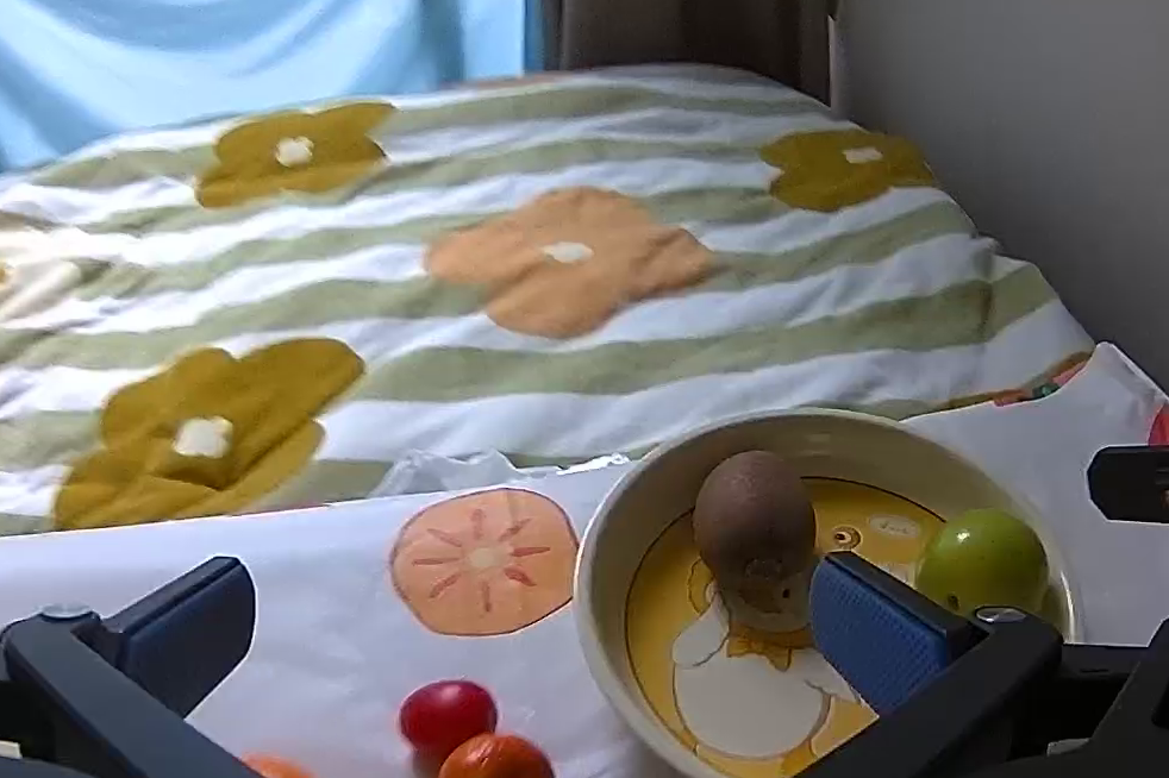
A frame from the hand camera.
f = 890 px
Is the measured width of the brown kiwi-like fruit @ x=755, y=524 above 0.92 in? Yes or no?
yes
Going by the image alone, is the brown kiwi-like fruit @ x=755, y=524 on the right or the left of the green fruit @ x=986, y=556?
left
